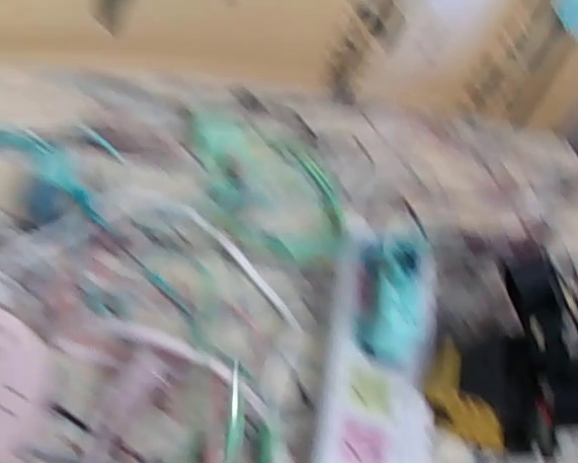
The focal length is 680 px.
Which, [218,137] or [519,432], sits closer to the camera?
[519,432]

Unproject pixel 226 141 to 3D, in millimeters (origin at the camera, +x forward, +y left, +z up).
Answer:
(607, 55, 81)

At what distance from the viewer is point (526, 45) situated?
786 mm

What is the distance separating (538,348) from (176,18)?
443 mm

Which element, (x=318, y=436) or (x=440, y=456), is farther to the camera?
(x=440, y=456)

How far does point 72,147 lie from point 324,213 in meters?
0.22

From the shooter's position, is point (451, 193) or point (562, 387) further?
point (451, 193)

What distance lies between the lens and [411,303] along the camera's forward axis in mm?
446

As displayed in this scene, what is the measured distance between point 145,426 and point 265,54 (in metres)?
0.44

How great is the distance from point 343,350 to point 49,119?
31.2 cm

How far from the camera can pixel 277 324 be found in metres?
0.48

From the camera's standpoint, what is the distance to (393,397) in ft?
1.44

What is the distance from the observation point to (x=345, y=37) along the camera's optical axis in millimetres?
711

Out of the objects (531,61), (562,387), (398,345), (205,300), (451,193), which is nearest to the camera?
(562,387)

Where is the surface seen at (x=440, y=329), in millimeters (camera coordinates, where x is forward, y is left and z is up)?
(546, -127, -78)

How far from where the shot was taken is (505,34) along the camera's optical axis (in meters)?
0.77

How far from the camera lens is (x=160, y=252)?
49.0cm

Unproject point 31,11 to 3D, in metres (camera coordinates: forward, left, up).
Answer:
(0.571, 0.229, 0.210)

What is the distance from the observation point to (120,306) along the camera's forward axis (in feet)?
1.46

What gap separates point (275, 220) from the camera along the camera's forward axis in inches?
22.04

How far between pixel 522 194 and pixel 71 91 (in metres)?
0.50

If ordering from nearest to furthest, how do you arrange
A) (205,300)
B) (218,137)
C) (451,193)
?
1. (205,300)
2. (218,137)
3. (451,193)

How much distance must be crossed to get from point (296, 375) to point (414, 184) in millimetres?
282
